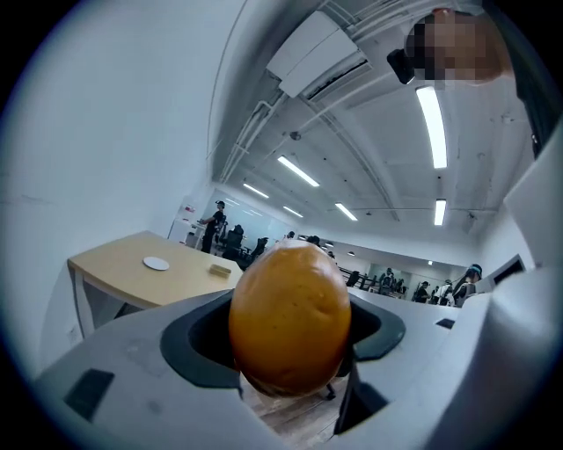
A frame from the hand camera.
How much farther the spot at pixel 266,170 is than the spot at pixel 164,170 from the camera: 404 cm.
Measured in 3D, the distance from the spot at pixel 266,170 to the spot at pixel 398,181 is 428 cm.
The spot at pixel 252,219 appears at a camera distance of 561 cm.
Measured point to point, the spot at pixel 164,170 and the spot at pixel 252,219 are 476 cm apart.
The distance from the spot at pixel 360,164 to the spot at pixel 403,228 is 317 cm.
